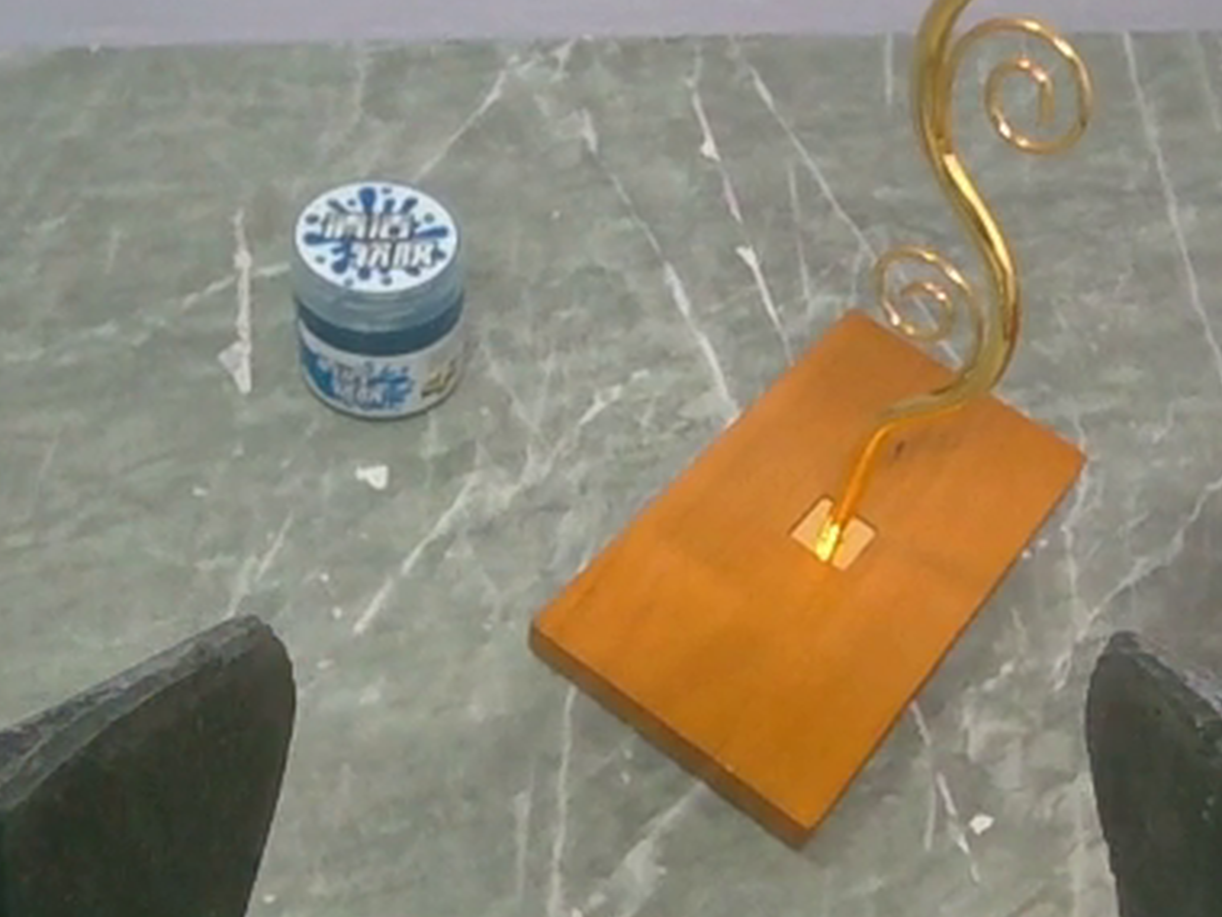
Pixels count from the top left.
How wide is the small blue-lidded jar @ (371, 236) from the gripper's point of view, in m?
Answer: approx. 0.06 m
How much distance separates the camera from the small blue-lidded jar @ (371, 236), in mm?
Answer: approx. 511 mm
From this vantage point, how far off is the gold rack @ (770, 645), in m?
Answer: approx. 0.49 m
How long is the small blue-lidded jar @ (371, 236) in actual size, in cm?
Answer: approx. 9 cm
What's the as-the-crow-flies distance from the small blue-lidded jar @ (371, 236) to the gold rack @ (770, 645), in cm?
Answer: approx. 21 cm
